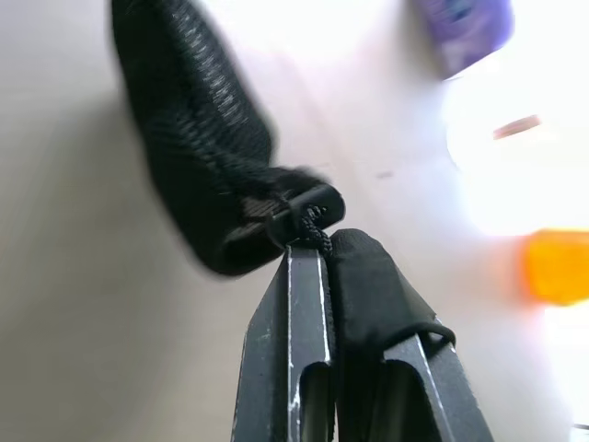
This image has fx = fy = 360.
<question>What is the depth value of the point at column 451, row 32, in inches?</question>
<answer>15.4 in from the camera.</answer>
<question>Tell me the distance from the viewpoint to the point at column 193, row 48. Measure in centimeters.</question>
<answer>It's 12.1 cm away.</answer>
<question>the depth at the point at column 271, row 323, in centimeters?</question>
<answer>6.2 cm.</answer>
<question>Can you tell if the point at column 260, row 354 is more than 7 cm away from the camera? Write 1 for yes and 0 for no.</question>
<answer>0</answer>
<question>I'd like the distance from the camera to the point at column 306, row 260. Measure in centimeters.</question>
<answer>The camera is 7.4 cm from the point at column 306, row 260.</answer>
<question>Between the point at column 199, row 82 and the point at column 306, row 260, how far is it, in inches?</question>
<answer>Looks like 3.0 in.</answer>
